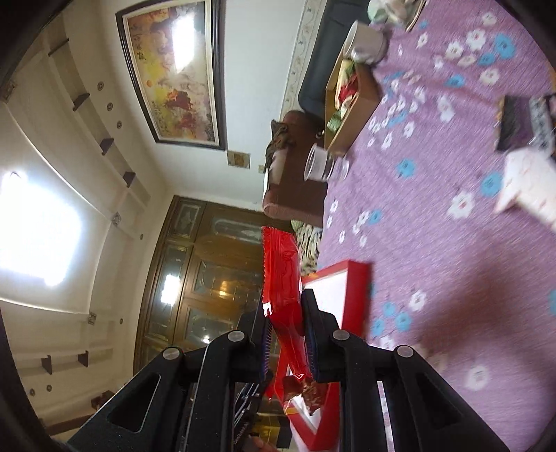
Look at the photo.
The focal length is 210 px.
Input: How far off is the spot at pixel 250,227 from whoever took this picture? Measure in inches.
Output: In camera coordinates, the spot at pixel 250,227 has a depth of 137 in.
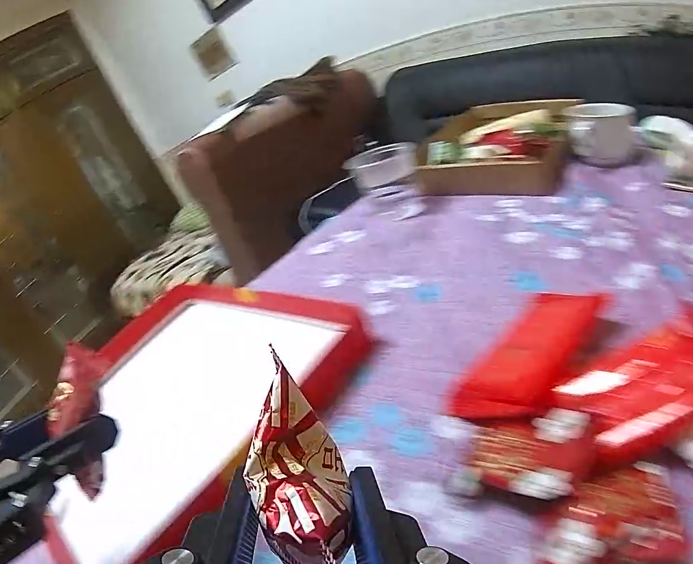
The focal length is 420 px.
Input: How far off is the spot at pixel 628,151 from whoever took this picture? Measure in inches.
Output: In camera coordinates, the spot at pixel 628,151 has a depth of 16 in.
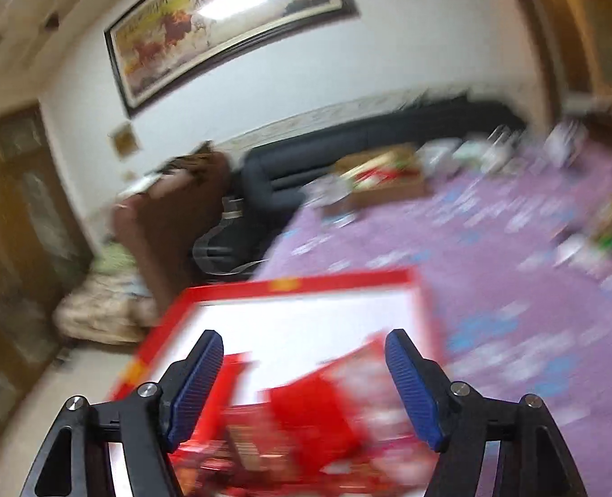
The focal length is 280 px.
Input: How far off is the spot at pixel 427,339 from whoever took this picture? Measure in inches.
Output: In camera coordinates, the spot at pixel 427,339 has a depth of 8 in.
